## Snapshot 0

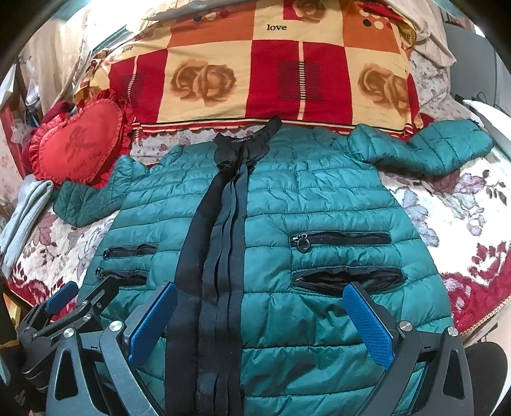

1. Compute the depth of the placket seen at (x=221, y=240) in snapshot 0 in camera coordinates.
It's roughly 20.5 cm from the lens.
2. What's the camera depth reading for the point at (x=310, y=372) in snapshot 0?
Depth: 12.2 cm.
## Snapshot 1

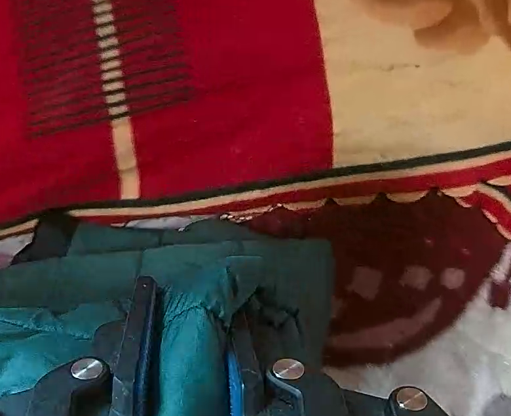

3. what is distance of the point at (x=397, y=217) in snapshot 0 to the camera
Approximately 18.7 cm.
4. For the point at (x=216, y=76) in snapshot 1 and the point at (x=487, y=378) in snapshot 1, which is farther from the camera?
The point at (x=216, y=76) in snapshot 1 is the more distant one.
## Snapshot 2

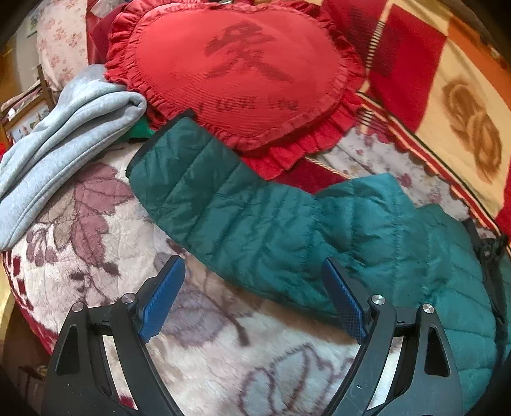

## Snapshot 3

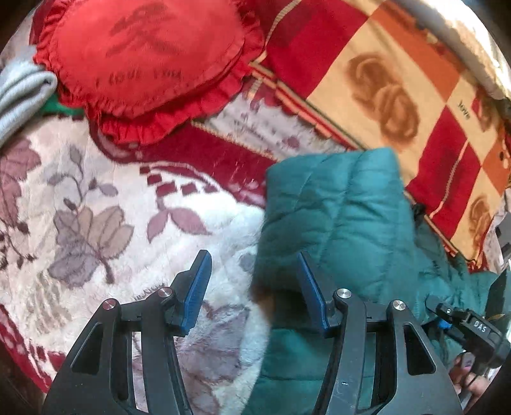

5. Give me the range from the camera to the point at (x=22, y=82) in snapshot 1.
It's 23.0 cm away.
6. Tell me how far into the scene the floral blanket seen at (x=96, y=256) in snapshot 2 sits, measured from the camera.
Somewhere near 16.4 cm.
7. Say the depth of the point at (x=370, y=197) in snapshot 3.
It's 13.1 cm away.
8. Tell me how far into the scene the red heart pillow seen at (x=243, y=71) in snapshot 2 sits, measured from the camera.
Around 21.3 cm.
